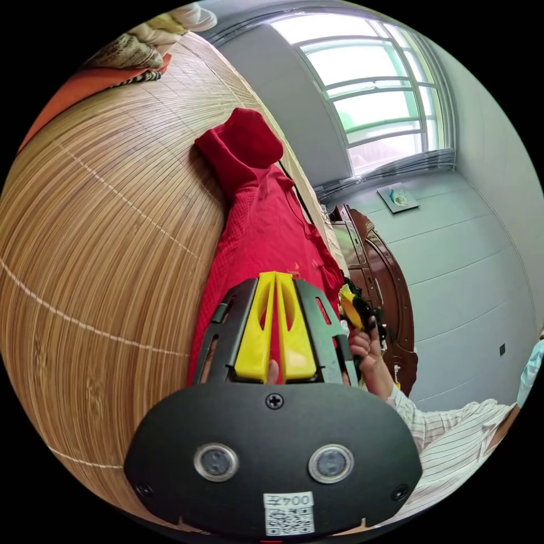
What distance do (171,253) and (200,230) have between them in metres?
0.048

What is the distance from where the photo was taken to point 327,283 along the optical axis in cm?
56.3

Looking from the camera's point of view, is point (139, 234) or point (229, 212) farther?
point (229, 212)

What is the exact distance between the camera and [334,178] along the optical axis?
2307 mm

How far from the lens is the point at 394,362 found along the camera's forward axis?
44.34 inches

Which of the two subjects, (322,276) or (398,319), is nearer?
(322,276)

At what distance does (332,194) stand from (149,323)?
3.043 meters

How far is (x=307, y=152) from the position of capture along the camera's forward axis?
1932 mm

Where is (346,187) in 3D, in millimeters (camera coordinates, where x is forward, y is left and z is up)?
(2362, -1262, 1562)

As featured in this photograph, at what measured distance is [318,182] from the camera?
239.8 cm

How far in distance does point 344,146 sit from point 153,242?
2846 millimetres

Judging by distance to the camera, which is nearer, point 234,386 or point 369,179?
point 234,386

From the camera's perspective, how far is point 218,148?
0.162 meters

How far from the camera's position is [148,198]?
0.100 m

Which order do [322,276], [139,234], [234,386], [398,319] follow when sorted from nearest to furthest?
[234,386], [139,234], [322,276], [398,319]

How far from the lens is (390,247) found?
5.777 ft

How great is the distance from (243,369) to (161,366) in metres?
0.078

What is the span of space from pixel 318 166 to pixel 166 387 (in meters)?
2.854

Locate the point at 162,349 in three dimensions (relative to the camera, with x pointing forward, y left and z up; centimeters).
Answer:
(9.3, 8.2, -5.3)

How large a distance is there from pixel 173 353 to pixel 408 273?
219.0 centimetres

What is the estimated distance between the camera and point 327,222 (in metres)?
1.885

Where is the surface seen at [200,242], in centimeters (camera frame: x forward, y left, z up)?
(15.4, 7.6, 3.6)

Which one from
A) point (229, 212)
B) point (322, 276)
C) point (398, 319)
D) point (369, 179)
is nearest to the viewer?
point (229, 212)
